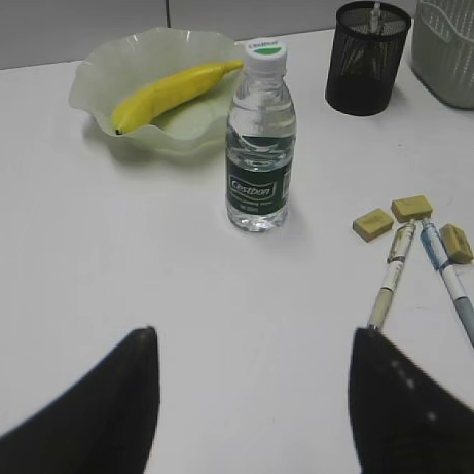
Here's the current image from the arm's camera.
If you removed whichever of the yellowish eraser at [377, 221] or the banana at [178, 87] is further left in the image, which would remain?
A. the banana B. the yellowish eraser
B
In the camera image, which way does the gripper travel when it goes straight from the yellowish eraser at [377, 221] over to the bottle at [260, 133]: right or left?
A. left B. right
A
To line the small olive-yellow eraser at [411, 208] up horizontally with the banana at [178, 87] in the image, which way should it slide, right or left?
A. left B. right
A
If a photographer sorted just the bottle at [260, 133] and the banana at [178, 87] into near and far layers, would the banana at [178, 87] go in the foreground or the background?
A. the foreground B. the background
B
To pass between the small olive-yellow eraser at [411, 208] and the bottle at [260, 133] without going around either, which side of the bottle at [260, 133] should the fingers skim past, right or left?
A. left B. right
B
